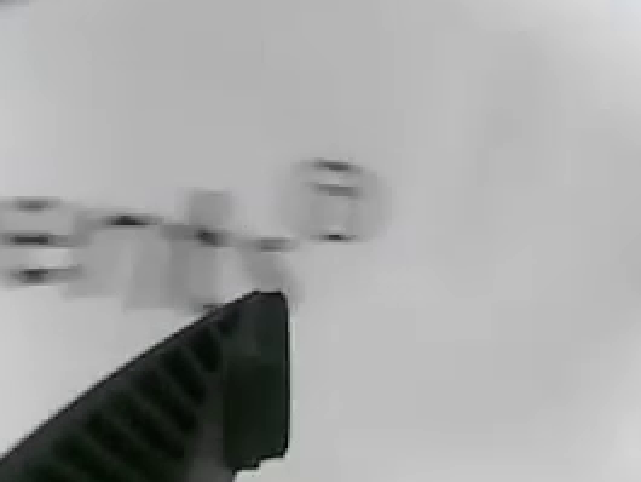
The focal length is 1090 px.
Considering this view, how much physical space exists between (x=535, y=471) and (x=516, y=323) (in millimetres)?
30

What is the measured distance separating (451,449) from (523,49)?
7.9 cm

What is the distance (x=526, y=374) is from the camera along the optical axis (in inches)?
8.45

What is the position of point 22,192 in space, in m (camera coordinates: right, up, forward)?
(-0.053, 0.009, 0.198)

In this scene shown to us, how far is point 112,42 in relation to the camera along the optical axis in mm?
199

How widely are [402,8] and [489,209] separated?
0.138ft

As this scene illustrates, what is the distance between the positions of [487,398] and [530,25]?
0.239 ft

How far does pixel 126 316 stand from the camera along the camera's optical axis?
0.202m

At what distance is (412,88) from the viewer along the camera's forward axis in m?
0.207

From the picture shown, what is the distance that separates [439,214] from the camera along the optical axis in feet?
0.686

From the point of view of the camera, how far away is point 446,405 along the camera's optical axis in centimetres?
21.4

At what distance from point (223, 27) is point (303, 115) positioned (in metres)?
0.022

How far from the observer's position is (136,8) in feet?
0.655

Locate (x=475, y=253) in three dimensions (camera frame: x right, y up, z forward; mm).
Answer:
(30, -2, 210)

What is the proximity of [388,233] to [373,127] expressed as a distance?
2.1 cm

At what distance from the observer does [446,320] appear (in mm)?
211

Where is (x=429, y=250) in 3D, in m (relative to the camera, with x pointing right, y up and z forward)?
(0.021, -0.002, 0.210)

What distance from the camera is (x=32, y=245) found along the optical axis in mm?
199
